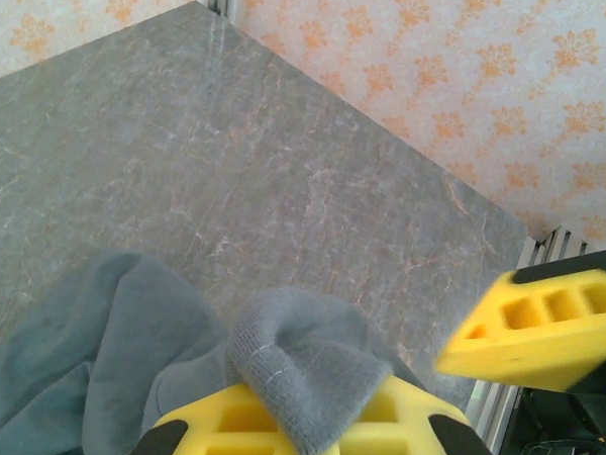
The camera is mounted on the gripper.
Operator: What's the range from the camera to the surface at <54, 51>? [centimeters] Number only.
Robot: 54.9
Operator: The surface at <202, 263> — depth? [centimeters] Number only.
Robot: 44.8
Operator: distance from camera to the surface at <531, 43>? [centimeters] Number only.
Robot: 52.1
